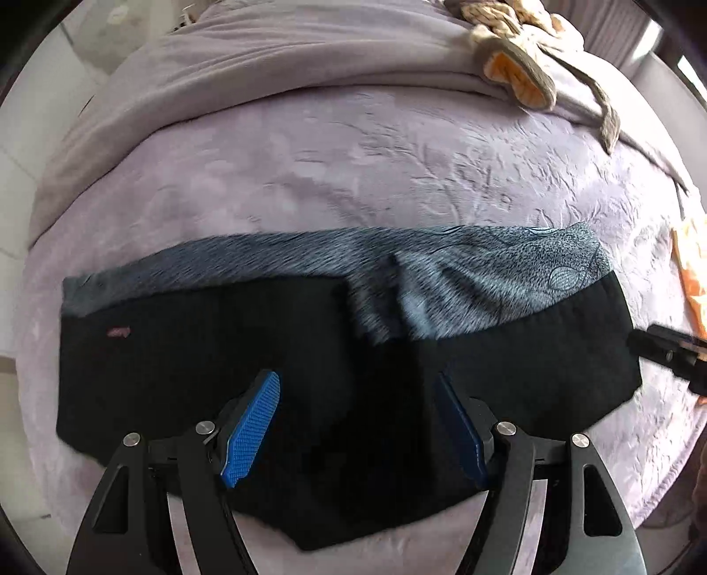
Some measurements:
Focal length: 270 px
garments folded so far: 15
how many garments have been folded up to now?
15 garments have been folded so far.
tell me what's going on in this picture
a gripper with blue-padded fingers is held over a black garment with a grey waistband, spread out on a pale purple textured cover.
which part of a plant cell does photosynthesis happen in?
the chloroplast
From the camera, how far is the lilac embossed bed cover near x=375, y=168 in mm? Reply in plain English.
Close to 200mm.
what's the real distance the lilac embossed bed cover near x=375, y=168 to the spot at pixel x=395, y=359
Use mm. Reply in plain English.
Looks like 148mm.
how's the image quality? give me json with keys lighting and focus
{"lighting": "fairly bright and even", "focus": "a bit soft, with some blur on the left side"}
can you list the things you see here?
there's a black garment with a grey patterned band, a pale purple cover, a bunched-up tan and brown item with an orange patch, some orange fabric at the right edge, and black gripper fingers with blue pads.
